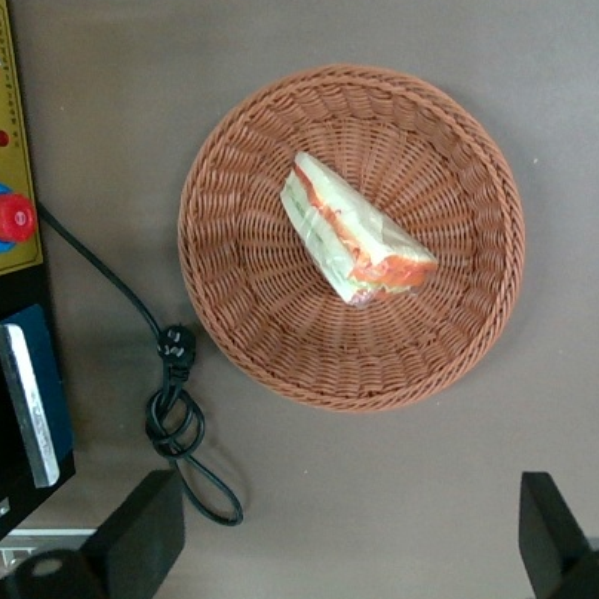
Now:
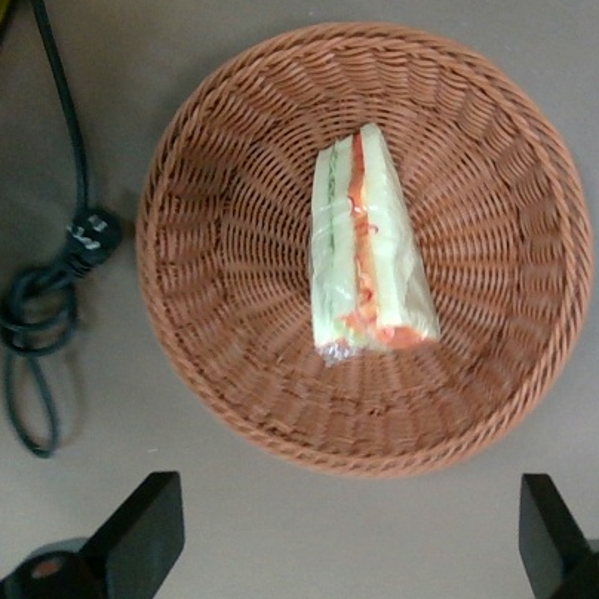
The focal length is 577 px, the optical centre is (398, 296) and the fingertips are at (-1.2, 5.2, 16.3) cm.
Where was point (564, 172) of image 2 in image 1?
[434, 97]
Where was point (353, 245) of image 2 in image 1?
[331, 229]
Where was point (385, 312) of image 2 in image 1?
[373, 254]
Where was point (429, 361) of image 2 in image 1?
[443, 281]
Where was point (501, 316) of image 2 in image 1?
[468, 219]
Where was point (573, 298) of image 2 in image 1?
[497, 173]
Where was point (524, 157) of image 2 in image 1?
[405, 106]
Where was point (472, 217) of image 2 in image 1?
[403, 168]
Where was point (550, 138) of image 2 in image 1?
[410, 82]
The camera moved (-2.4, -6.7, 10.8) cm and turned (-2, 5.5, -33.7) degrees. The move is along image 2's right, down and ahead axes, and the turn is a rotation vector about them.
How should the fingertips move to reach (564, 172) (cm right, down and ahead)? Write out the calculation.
Same point in image 1: (434, 97)
Lens distortion: small
With the camera's turn undone = (434, 97) rotated by (2, -5.5, 33.7) degrees = (492, 116)
Shift in x = 492 - 564 = -72 px
Pixels from centre = 492 - 398 = 94 px
Depth = (focal length * move right - pixels from centre * move ahead) / shift = (577 * (-2.4) - 94 * 10.8) / (-72) = (-1384.8 - 1015.2) / (-72) = -2400 / (-72) = 33.3 cm
Right of the camera = (x - centre x) * depth / focal length = (564 - 398) * 33.3 / 577 = 9.6 cm
Down from the camera = (y - centre y) * depth / focal length = (172 - 296) * 33.3 / 577 = -7.2 cm
Offset = (right, down, depth) - fingertips = (9.6, -7.2, 33.3) - (-1.2, 5.2, 16.3) = (10.8, -12.4, 17.0) cm
Between the fingers? no
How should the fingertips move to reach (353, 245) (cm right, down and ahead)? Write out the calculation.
Same point in image 1: (331, 229)
Lens distortion: small
With the camera's turn undone = (331, 229) rotated by (2, -5.5, 33.7) degrees = (332, 166)
Shift in y = 166 - 245 = -79 px
Pixels from centre = 166 - 296 = -130 px
Depth = (focal length * move down - pixels from centre * move ahead) / shift = (577 * (-6.7) - (-130) * 10.8) / (-79) = (-3865.9 - (-1404)) / (-79) = -2461.9 / (-79) = 31.2 cm
Right of the camera = (x - centre x) * depth / focal length = (353 - 398) * 31.2 / 577 = -2.4 cm
Down from the camera = (y - centre y) * depth / focal length = (245 - 296) * 31.2 / 577 = -2.8 cm
Offset = (right, down, depth) - fingertips = (-2.4, -2.8, 31.2) - (-1.2, 5.2, 16.3) = (-1.2, -8.0, 14.9) cm
Between the fingers? no
